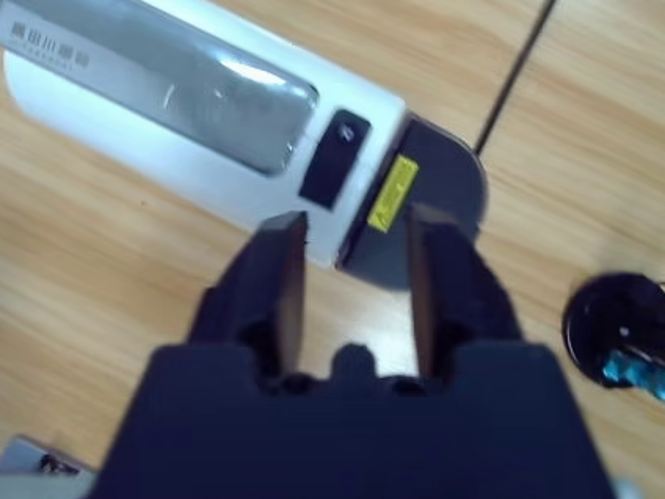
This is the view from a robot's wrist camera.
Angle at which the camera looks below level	90°
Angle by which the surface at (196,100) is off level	8°
